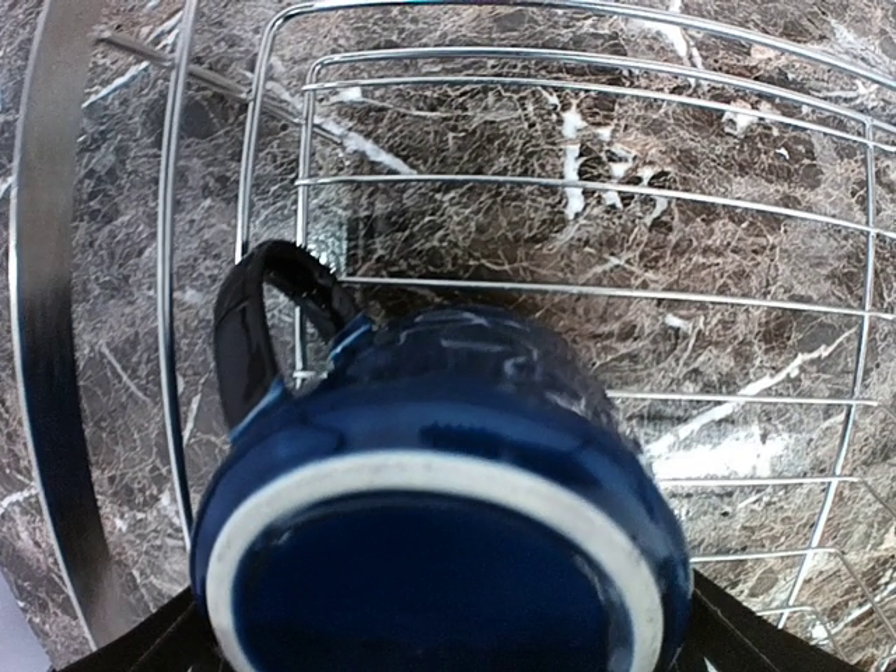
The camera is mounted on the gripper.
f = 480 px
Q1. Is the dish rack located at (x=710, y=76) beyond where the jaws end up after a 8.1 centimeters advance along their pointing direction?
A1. Yes.

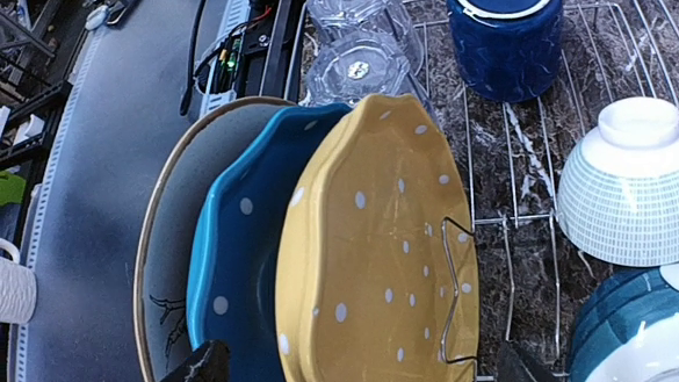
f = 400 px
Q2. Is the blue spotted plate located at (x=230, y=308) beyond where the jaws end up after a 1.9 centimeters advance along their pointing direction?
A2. Yes.

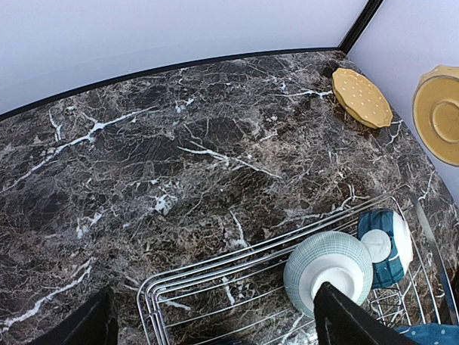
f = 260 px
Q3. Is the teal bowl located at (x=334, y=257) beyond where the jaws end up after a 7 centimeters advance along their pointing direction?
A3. Yes.

